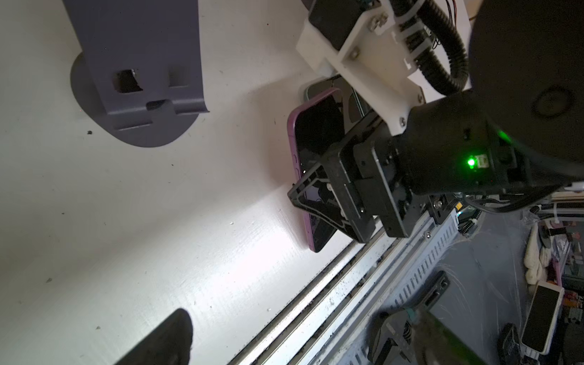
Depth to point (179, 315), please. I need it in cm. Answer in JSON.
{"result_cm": 9.0}
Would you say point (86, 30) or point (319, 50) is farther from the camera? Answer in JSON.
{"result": "point (319, 50)"}
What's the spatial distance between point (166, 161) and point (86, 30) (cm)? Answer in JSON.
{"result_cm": 10.1}
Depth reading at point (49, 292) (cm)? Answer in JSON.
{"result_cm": 16.5}
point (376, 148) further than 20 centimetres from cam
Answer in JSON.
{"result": false}
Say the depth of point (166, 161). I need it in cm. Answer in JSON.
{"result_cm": 20.5}
